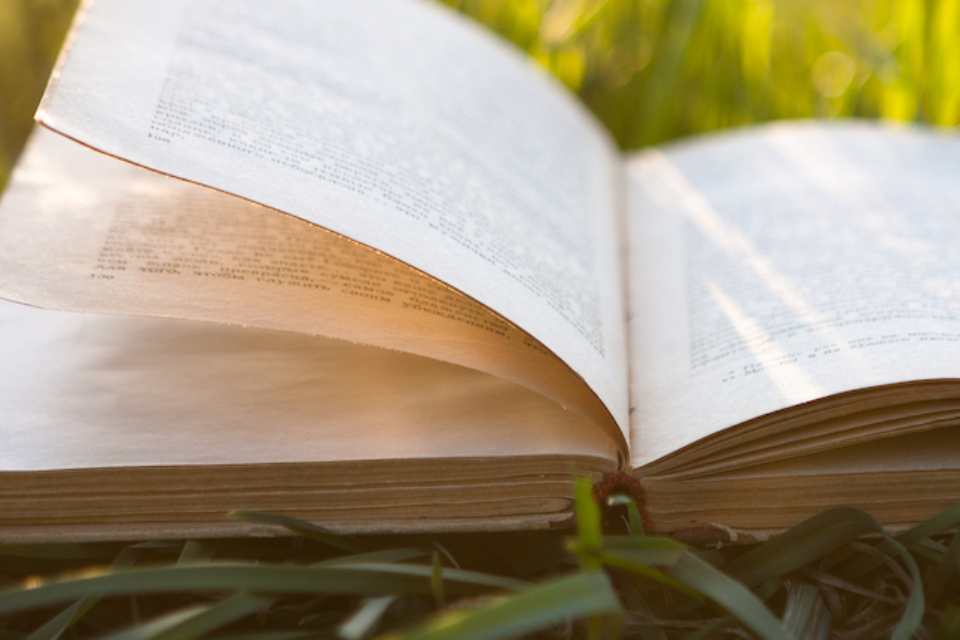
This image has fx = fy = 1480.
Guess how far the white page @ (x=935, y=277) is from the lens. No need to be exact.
around 12 in

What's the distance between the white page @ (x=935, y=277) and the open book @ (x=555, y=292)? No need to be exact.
around 3 in

